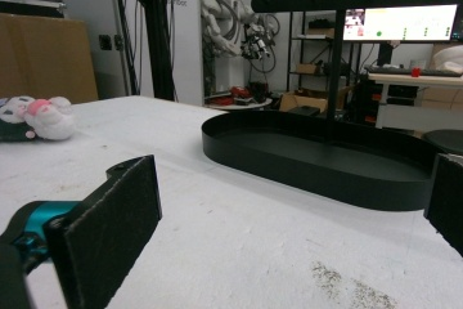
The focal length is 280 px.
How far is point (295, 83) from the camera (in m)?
3.47
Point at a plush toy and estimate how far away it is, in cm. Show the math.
Position in the image: (26, 119)
Endpoints: (30, 96), (32, 140)
Span in pixels = √((32 − 30)² + (140 − 96)²) = 44 px
True span ≈ 6.1 cm
Distance = focal length × true span / span in pixels = 280 × 6.1 / 44 = 38.8 cm
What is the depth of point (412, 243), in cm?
20.2
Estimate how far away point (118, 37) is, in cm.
198.5
